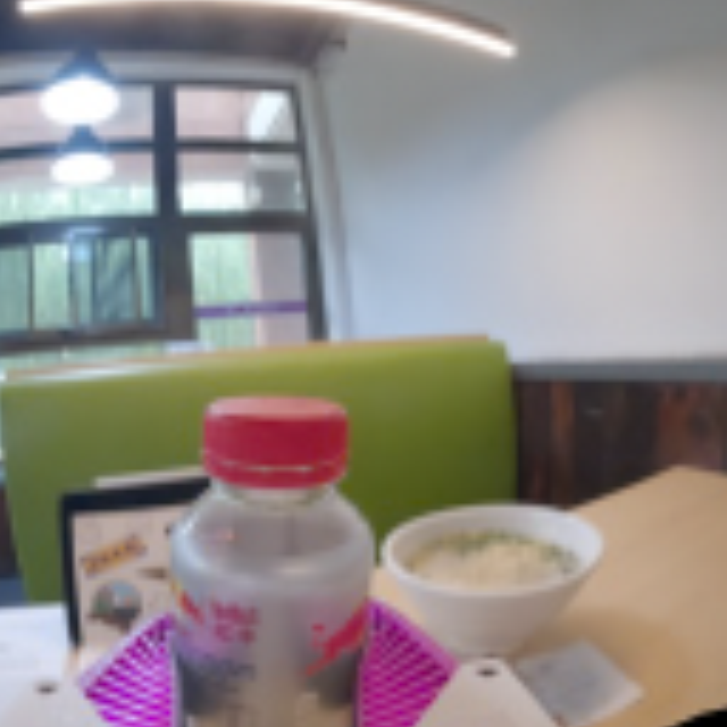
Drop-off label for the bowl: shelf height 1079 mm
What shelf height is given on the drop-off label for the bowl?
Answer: The label gives a shelf height of 1079 mm.
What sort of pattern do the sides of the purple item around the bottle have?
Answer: Its sides have a pattern of rows of slots, like a grid or lattice.
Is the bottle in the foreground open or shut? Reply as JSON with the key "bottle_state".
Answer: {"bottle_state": "shut"}
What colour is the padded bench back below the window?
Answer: Lime or olive green
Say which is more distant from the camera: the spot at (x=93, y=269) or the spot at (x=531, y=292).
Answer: The spot at (x=93, y=269)
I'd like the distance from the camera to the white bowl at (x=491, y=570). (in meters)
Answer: About 0.38 meters
